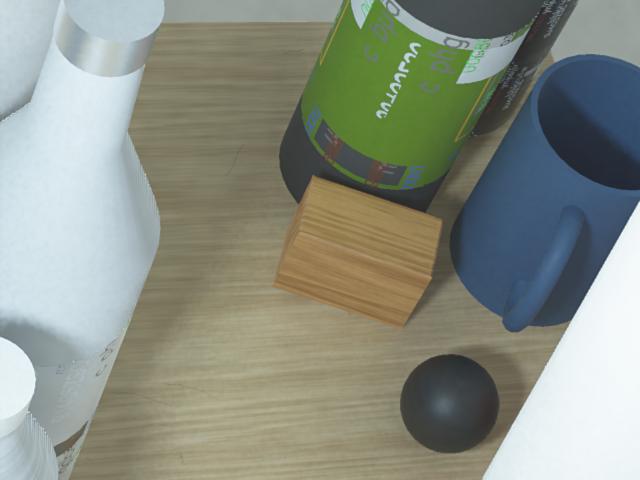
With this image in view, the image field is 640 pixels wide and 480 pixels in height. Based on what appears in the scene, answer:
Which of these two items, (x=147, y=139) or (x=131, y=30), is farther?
(x=147, y=139)

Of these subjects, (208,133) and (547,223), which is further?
(208,133)

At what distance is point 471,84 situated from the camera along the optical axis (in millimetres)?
884

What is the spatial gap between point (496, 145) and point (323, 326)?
0.146 meters

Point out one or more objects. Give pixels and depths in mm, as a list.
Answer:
- ball (449, 403): 891 mm
- mug (552, 198): 901 mm

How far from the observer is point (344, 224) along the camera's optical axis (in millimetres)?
918

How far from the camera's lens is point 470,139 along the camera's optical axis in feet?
3.360

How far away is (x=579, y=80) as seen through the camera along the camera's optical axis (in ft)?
3.070

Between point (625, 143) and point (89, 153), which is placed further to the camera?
point (625, 143)

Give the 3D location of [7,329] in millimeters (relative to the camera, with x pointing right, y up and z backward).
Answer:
(-103, -30, -702)

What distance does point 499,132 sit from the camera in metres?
1.031

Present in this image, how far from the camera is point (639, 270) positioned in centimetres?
53.9

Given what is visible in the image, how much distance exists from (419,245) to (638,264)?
1.263 ft

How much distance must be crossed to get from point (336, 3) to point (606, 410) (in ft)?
4.723

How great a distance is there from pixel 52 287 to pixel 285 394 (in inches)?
9.80

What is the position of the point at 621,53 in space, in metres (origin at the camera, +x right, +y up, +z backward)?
(0.291, 0.180, -2.046)

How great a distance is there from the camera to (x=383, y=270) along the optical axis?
3.015 ft

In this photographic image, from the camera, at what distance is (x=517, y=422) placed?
0.631 meters
